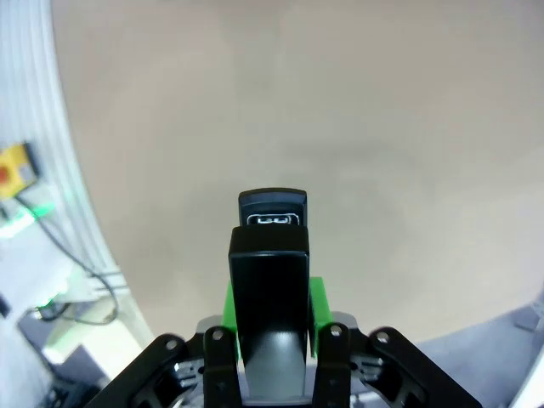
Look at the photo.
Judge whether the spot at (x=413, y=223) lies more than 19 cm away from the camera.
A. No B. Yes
B

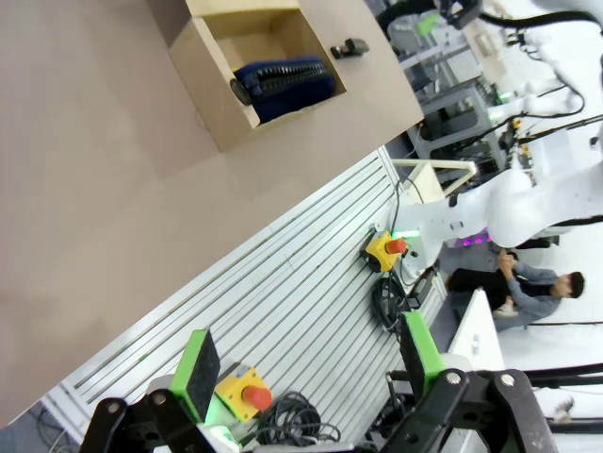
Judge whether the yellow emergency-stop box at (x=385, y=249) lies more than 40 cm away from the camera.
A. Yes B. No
A

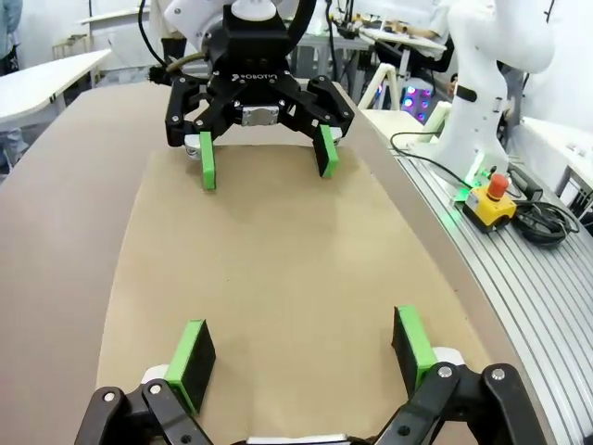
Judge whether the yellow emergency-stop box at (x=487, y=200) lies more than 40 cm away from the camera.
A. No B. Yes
B

